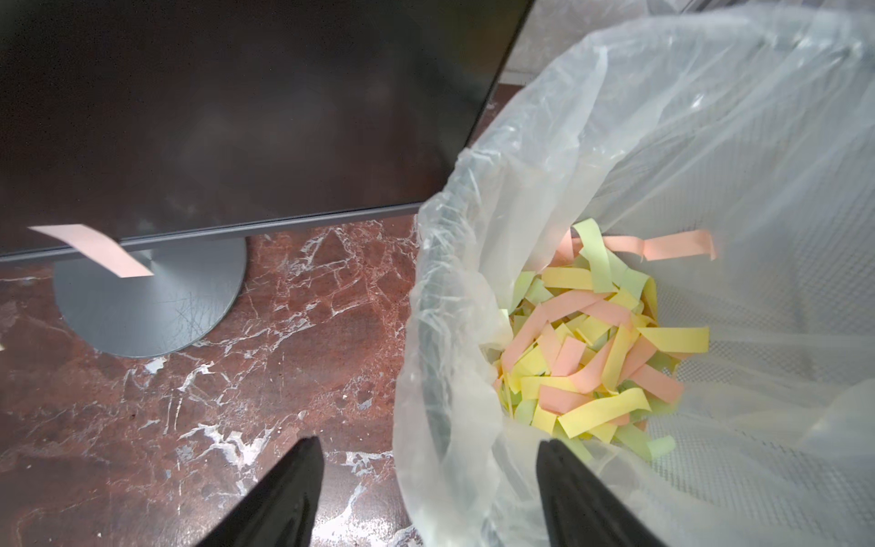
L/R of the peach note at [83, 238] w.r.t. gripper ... left
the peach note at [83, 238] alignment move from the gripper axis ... left 7.3 inches and up 1.2 inches
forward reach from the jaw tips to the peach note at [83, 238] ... 3.6 inches
